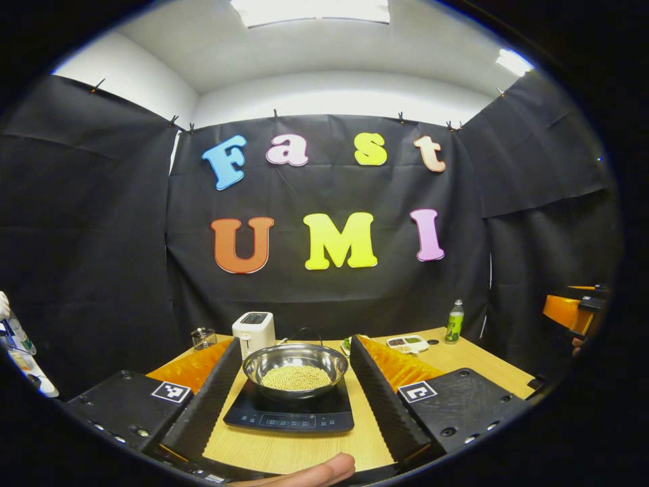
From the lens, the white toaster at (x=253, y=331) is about 0.623 m away.
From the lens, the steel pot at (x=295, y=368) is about 0.505 m away.
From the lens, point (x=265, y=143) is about 1.062 m away.
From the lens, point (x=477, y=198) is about 1.080 m away.
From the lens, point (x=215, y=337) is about 0.683 m away.
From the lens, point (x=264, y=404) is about 0.339 m away.
